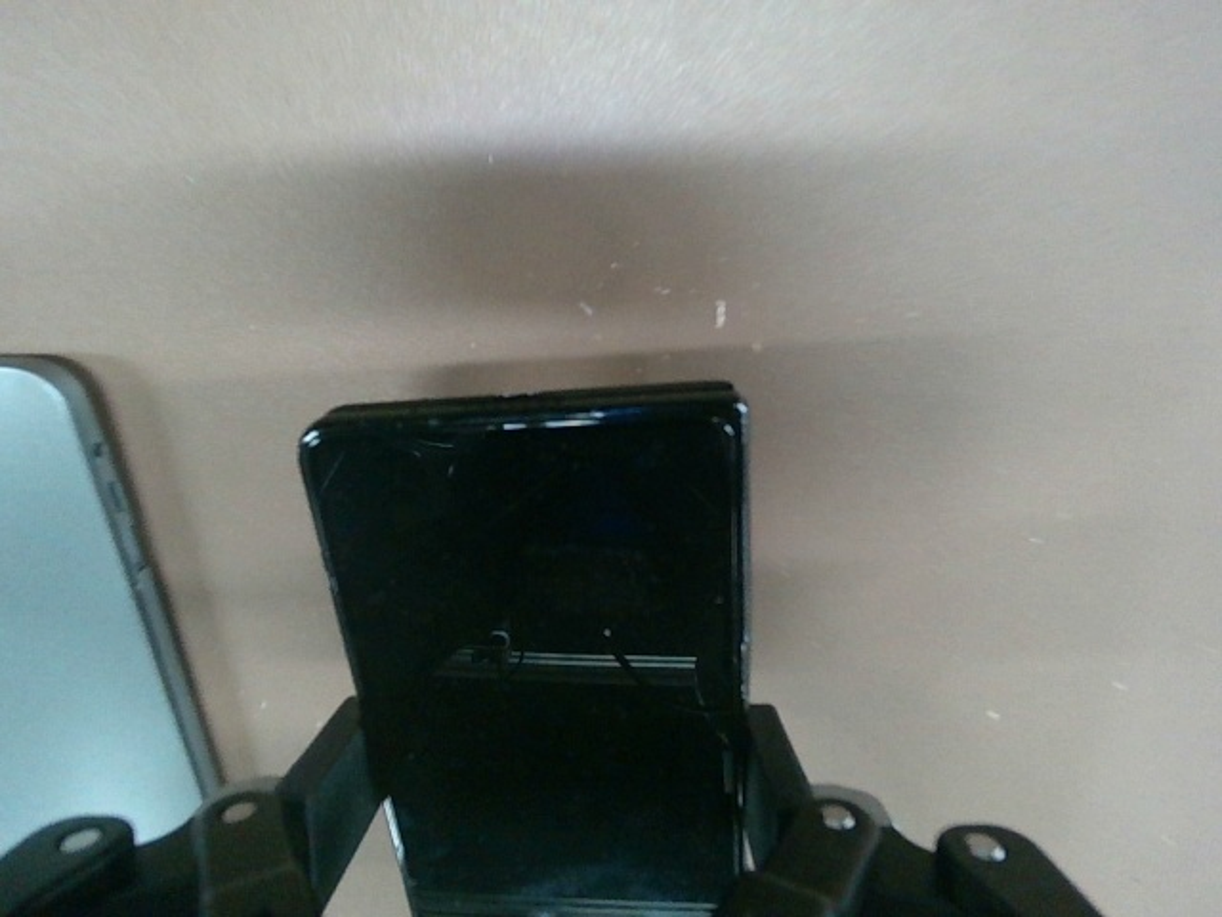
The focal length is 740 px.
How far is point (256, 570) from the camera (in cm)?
18.7
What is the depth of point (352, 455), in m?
0.12
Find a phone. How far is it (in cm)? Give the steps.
Location: (537, 553)
Opposite edges: (348, 655), (745, 646)
Size in pixels = sqrt((745 - 348)^2 + (655 - 646)^2) = 397 px
Actual size ≈ 7.1 cm
Depth = focal length * actual size / size in pixels = 740 * 7.1 / 397 = 13.2 cm
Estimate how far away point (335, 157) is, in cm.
14.8
